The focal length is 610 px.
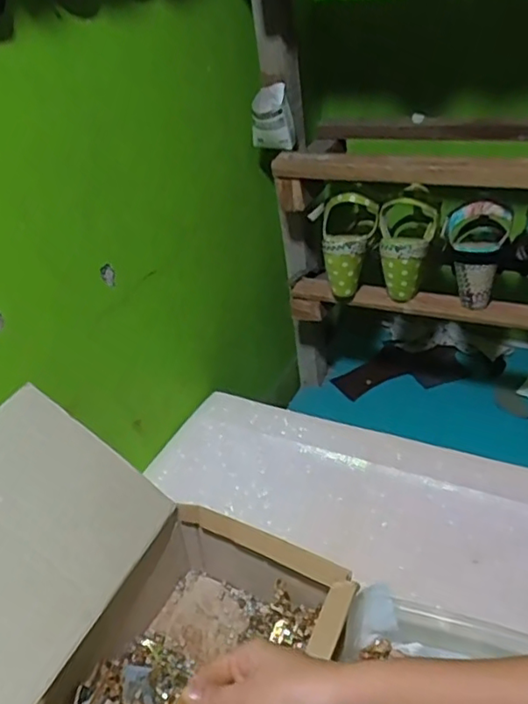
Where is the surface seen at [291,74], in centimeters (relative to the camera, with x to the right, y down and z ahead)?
(3.8, -38.6, 84.9)

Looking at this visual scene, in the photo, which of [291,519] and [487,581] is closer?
[487,581]

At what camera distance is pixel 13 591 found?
1.679 feet

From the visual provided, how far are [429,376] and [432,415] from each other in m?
0.088

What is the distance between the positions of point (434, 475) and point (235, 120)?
56.2 centimetres

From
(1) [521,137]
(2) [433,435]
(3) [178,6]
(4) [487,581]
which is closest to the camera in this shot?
(4) [487,581]

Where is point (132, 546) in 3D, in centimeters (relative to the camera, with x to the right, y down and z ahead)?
(-12.2, 18.1, 56.8)

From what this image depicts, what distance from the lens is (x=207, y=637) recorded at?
605 millimetres

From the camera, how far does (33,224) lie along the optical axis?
590 mm

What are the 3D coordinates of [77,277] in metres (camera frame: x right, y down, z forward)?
(-0.198, -0.079, 0.648)

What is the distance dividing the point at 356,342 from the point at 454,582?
24.78 inches

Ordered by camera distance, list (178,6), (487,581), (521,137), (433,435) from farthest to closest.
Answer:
1. (433,435)
2. (521,137)
3. (178,6)
4. (487,581)

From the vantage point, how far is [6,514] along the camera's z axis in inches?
21.07

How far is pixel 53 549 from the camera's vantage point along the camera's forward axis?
21.19 inches

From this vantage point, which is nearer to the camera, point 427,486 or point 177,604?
point 177,604

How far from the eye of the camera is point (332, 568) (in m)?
0.535

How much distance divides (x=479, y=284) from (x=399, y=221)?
21.2 cm

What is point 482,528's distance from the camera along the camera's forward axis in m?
0.672

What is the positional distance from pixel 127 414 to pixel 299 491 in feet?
0.754

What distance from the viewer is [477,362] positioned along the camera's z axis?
3.774ft

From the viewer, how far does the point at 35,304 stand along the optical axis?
0.605m

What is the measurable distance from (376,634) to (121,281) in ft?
1.507

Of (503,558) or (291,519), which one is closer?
(503,558)
